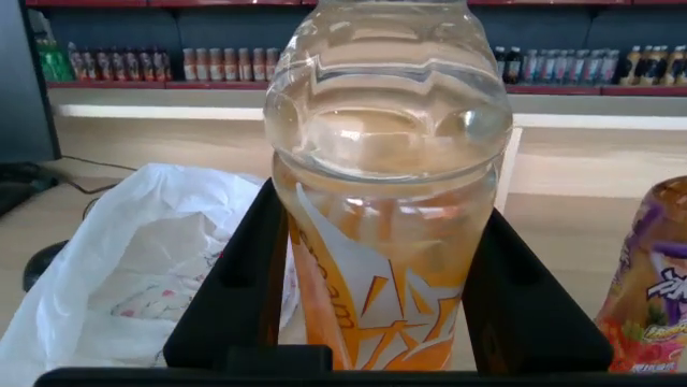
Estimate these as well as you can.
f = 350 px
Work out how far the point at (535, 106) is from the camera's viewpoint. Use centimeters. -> Around 52.3 centimeters.
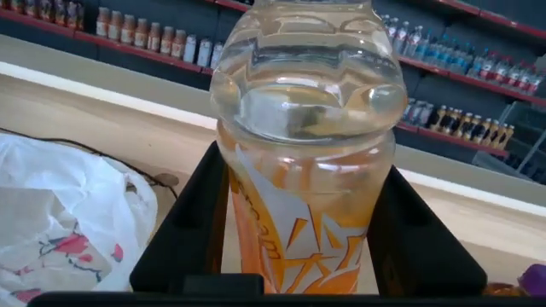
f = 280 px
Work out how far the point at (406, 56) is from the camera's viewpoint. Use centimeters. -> Around 177.9 centimeters.
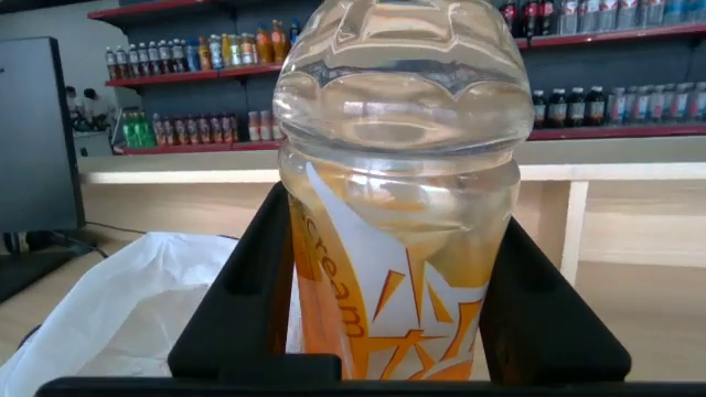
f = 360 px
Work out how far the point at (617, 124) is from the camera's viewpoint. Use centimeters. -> Around 154.0 centimeters.
